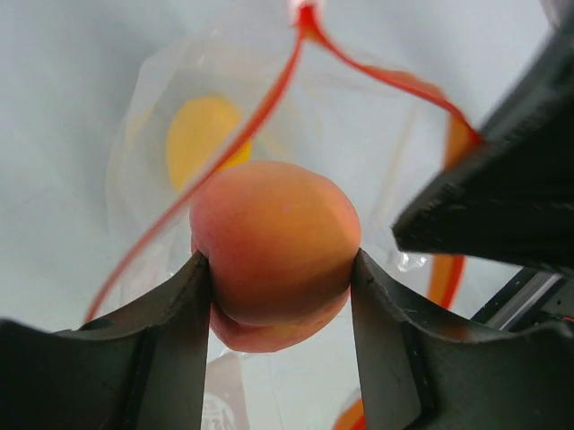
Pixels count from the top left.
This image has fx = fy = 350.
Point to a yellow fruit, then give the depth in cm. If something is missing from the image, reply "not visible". <204, 134>, 31 centimeters
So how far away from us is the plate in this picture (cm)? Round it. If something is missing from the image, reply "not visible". not visible
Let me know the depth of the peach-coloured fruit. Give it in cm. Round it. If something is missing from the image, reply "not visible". About 12 centimeters
